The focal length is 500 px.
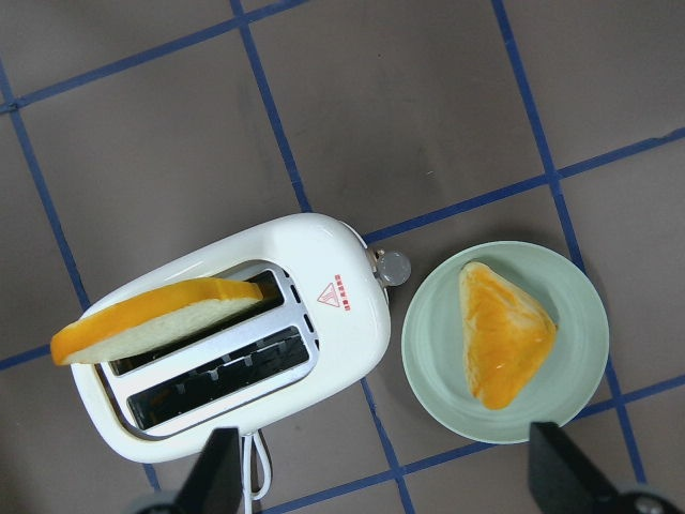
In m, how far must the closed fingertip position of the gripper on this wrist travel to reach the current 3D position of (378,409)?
0.37

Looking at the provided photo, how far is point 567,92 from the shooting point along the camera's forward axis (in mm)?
481

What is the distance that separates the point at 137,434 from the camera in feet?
1.14

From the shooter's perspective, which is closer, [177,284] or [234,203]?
[177,284]

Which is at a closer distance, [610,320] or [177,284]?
[177,284]

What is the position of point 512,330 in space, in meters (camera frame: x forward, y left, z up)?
(0.450, -0.151, -0.066)

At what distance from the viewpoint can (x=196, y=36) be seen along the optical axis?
483 millimetres

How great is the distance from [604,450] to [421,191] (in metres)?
0.33

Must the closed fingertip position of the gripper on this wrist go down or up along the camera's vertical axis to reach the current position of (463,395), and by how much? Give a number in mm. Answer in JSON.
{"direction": "down", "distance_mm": 82}

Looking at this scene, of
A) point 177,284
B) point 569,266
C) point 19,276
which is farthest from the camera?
point 19,276

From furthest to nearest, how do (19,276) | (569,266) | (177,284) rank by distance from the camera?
(19,276) > (569,266) > (177,284)

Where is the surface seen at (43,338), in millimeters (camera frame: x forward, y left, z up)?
(511, 311, -84)

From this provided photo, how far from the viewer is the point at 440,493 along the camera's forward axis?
51.7 centimetres

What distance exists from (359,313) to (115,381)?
0.18 m

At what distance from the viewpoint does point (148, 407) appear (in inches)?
14.31

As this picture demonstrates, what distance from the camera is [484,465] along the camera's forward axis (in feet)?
1.69

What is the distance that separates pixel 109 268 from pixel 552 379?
460 millimetres

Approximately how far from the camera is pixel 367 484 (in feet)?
1.70

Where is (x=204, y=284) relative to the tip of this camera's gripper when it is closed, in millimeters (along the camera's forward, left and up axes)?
(117, 89, 43)

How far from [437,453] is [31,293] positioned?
0.45 m

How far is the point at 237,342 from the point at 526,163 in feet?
1.07

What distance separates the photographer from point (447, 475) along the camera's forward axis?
515mm

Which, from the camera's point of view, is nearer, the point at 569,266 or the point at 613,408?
the point at 569,266

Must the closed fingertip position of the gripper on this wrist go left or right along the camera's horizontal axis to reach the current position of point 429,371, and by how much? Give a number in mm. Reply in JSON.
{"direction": "right", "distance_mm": 73}

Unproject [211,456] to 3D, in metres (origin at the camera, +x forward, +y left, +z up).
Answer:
(0.127, 0.034, -0.051)

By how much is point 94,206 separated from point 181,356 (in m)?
0.24

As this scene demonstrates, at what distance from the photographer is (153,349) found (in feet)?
1.17
